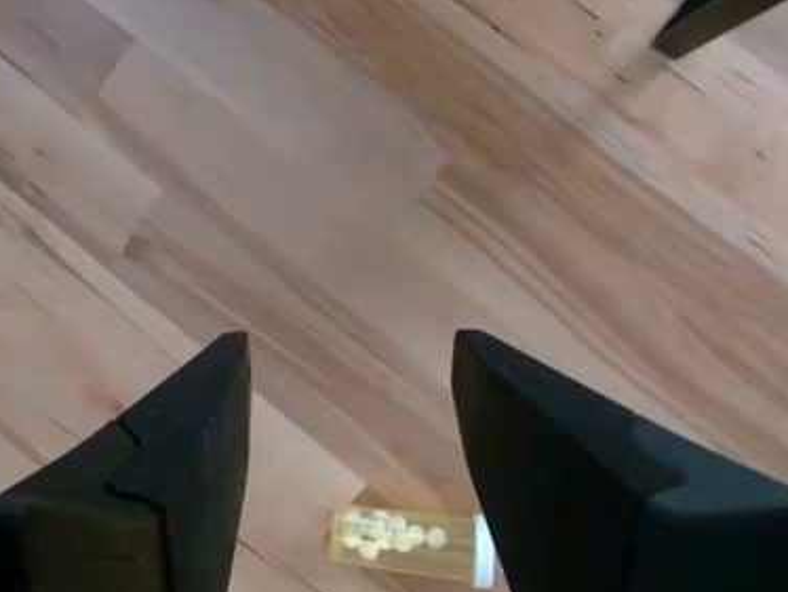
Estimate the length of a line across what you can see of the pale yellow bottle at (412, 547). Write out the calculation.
Physical size ≈ 2.7 cm
Opposite edges: (410, 573), (415, 512)
Size in pixels = √((415 - 410)² + (573 - 512)²) = 61 px
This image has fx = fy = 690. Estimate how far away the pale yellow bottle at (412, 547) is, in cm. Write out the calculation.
Distance from the camera = focal length × physical size / size in pixels = 690 × 2.7 / 61 = 30.5 cm
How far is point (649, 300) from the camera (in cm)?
26.5
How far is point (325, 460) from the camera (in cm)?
28.7
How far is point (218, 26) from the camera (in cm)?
28.5
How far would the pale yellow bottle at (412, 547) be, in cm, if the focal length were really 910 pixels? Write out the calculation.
Distance from the camera = focal length × physical size / size in pixels = 910 × 2.7 / 61 = 40.3 cm
